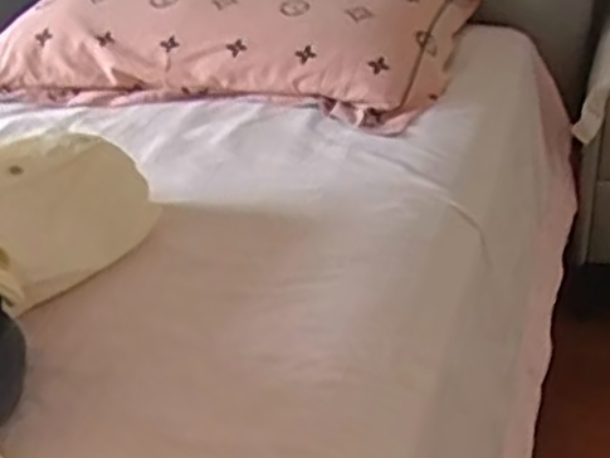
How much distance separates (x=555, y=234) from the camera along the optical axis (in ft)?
3.918

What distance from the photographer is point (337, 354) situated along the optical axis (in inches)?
28.21

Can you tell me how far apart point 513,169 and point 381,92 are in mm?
217

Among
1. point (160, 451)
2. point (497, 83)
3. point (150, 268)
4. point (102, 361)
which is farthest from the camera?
point (497, 83)

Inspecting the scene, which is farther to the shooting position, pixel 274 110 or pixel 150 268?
pixel 274 110

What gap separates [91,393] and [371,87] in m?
0.565

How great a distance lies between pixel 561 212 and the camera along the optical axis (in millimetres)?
1250

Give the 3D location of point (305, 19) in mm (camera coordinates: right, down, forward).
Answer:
(0, -275, 1149)

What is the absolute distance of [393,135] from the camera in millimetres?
1039

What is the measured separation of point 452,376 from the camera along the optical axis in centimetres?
77.1

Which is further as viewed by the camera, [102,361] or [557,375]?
[557,375]

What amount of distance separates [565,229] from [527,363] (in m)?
0.324

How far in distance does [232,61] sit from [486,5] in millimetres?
425

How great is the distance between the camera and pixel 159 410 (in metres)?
0.667

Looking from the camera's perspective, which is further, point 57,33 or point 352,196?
point 57,33

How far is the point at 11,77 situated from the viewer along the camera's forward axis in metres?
1.229

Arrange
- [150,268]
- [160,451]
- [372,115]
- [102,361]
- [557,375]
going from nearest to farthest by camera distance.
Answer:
[160,451]
[102,361]
[150,268]
[372,115]
[557,375]

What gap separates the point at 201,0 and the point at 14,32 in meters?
0.272

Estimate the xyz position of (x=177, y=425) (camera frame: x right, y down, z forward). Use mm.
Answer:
(-93, 144, 653)

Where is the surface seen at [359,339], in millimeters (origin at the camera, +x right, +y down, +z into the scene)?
(45, 91, 735)

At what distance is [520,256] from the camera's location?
108.5 cm

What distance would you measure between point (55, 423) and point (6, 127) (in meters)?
0.588

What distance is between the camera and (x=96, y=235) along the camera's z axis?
83.8 centimetres
